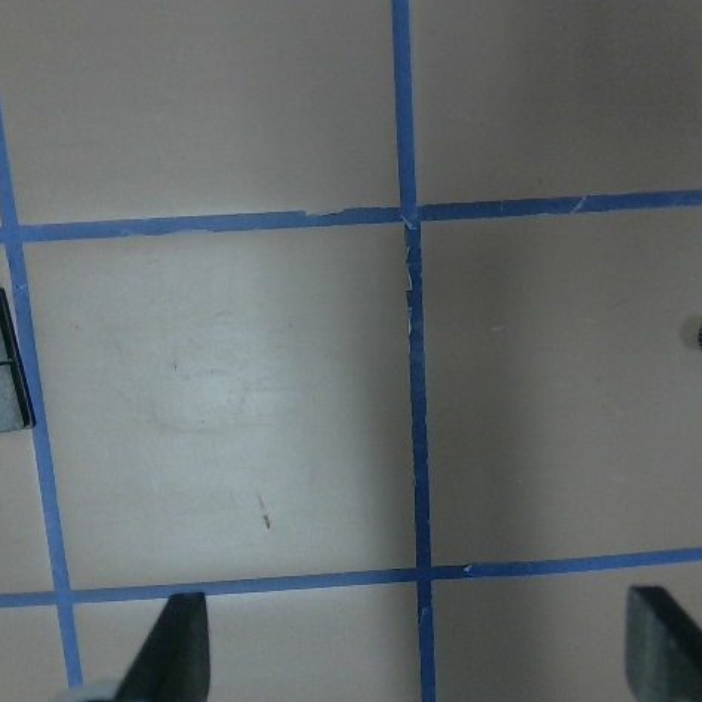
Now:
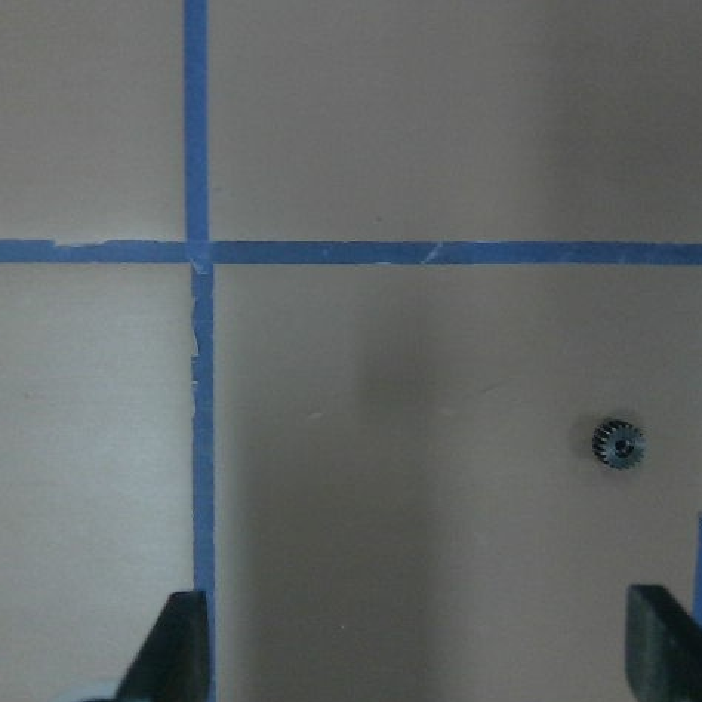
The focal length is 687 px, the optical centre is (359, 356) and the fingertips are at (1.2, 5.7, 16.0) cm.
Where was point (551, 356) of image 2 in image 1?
[667, 275]
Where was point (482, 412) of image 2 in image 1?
[617, 319]
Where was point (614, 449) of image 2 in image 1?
out of view
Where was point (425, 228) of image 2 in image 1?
[573, 187]
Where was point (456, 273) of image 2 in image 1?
[596, 218]
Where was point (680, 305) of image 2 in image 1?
out of view
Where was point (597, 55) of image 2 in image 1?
[695, 50]
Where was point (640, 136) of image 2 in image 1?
out of view
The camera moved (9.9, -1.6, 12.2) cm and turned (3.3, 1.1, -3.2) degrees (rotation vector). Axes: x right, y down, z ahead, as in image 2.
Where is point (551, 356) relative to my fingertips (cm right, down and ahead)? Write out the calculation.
Match in image 1: (667, 275)
Lens distortion: small
Corrected for the turn = (667, 275) rotated by (-3.3, -1.1, 3.2) degrees = (653, 332)
Disparity in x = 653 - 551 = 102 px
Pixels from centre = 653 - 359 = 294 px
Depth = (focal length · move right - pixels from centre · move ahead) / disparity = (687 · 9.9 - 294 · 12.2) / 102 = (6801.3 - 3586.8) / 102 = 3214.5 / 102 = 31.5 cm
Right of the camera = (x - centre x) · depth / focal length = (551 - 359) · 31.5 / 687 = 8.8 cm
Down from the camera = (y - centre y) · depth / focal length = (356 - 356) · 31.5 / 687 = 0.0 cm
From the fingertips = (right, down, depth) - fingertips = (8.8, 0.0, 31.5) - (1.2, 5.7, 16.0) = (7.6, -5.7, 15.5) cm
If I closed now, would that point be between the fingertips? no
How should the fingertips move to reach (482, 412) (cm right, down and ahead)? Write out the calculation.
Match in image 1: (617, 319)
Lens distortion: small
Corrected for the turn = (617, 319) rotated by (-3.3, -1.1, 3.2) degrees = (602, 373)
Disparity in x = 602 - 482 = 120 px
Pixels from centre = 602 - 359 = 243 px
Depth = (focal length · move right - pixels from centre · move ahead) / disparity = (687 · 9.9 - 243 · 12.2) / 120 = (6801.3 - 2964.6) / 120 = 3836.7 / 120 = 32.0 cm
Right of the camera = (x - centre x) · depth / focal length = (482 - 359) · 32.0 / 687 = 5.7 cm
Down from the camera = (y - centre y) · depth / focal length = (412 - 356) · 32.0 / 687 = 2.6 cm
From the fingertips = (right, down, depth) - fingertips = (5.7, 2.6, 32.0) - (1.2, 5.7, 16.0) = (4.5, -3.1, 16.0) cm
If I closed now, would that point be between the fingertips? no
